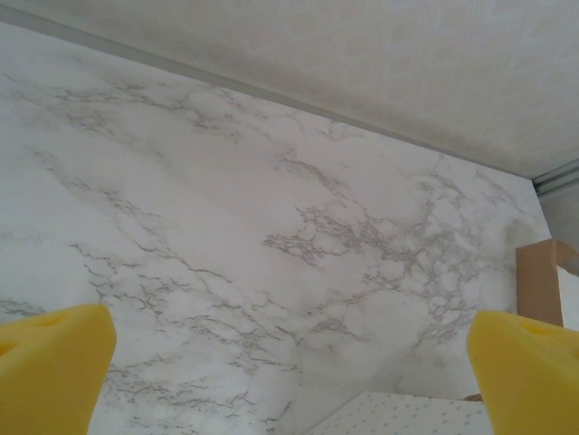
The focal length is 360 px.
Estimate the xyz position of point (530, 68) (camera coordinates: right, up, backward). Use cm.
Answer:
(28.4, 17.2, -41.0)

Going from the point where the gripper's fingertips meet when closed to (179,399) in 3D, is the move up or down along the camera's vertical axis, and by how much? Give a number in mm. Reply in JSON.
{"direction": "down", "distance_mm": 101}

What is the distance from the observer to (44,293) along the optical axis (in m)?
0.236

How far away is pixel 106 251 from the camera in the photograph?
0.264 meters

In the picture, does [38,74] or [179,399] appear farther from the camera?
[38,74]

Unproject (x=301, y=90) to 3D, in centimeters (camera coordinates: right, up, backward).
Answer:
(1.6, 15.0, -42.3)

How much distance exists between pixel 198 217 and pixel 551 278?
1.528 ft

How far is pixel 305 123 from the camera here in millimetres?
415

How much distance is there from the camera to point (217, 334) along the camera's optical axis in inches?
11.05

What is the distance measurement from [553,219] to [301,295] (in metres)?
0.607

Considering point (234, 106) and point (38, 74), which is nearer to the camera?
point (38, 74)

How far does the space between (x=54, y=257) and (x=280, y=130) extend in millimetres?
247

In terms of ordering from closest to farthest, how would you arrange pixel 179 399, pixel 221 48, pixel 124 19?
1. pixel 179 399
2. pixel 124 19
3. pixel 221 48

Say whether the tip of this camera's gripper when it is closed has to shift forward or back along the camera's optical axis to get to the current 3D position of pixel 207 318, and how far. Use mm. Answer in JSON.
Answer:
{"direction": "forward", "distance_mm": 186}

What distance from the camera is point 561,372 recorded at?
2.52 inches

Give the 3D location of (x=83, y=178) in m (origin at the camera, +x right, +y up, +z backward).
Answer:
(-0.160, 0.030, -0.274)

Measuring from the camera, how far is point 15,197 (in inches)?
9.76

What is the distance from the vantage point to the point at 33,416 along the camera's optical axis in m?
0.068

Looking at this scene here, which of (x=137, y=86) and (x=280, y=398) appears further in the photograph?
(x=137, y=86)

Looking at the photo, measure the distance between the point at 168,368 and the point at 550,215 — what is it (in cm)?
73.8

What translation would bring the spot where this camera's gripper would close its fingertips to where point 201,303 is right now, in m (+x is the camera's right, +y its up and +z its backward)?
(-0.071, -0.040, -0.188)

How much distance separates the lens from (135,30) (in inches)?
13.18

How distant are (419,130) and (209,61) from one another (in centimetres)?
31.1

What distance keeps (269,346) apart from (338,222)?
15.2 centimetres

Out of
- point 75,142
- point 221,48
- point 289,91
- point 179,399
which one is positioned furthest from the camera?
point 289,91

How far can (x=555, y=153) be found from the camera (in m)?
0.608

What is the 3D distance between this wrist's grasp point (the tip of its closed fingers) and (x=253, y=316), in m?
0.215
